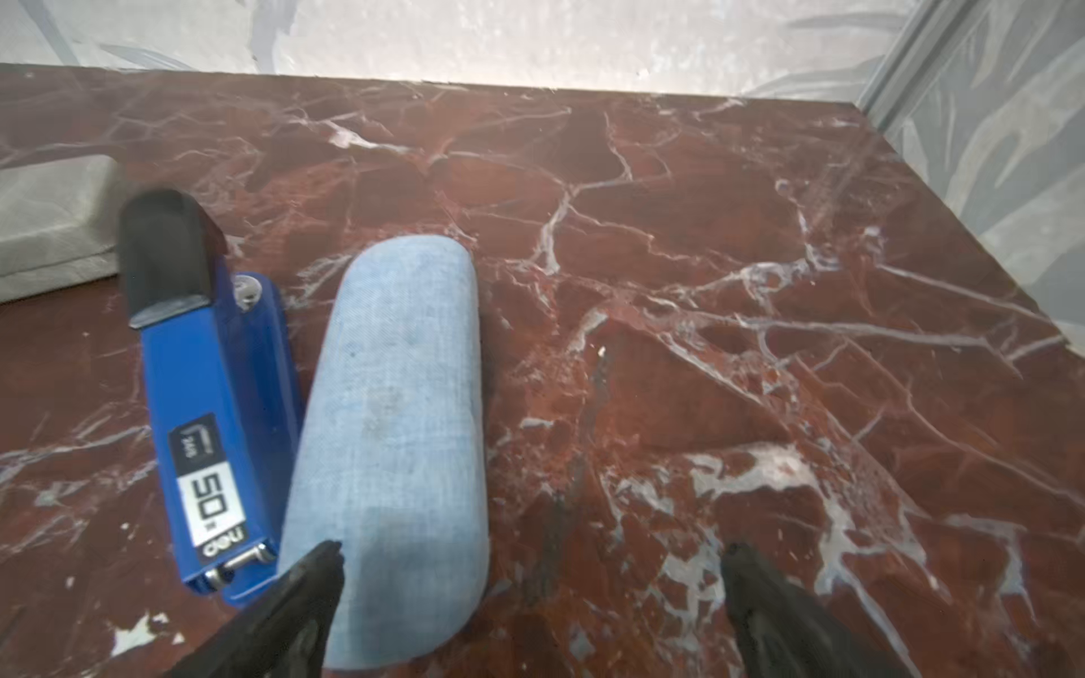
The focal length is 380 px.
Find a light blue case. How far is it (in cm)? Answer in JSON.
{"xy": [399, 422], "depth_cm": 12.7}
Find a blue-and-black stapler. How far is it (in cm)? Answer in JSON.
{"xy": [211, 411], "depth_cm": 12.2}
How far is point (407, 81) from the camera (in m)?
0.356
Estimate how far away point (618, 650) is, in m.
0.124
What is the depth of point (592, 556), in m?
0.139
